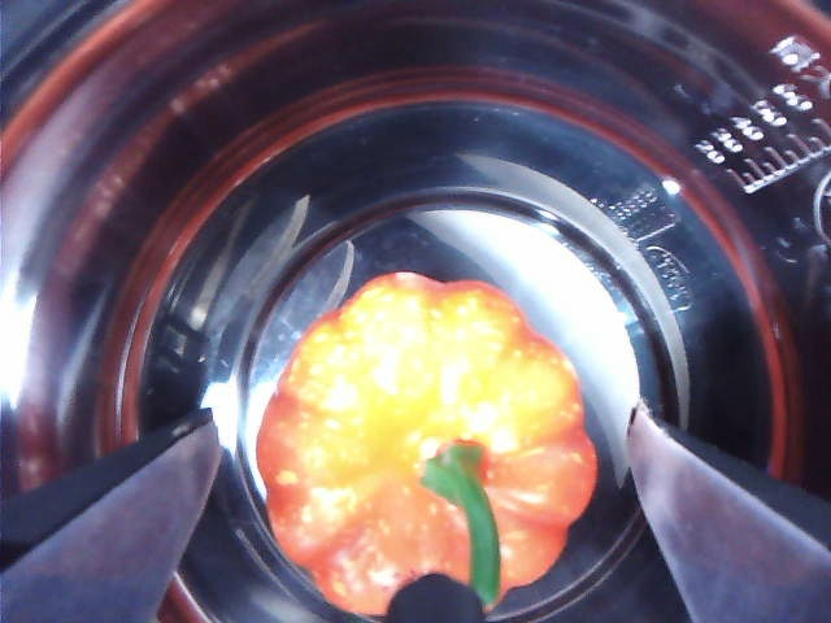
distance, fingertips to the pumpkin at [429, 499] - 0.021 m
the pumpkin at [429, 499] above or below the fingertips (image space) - below
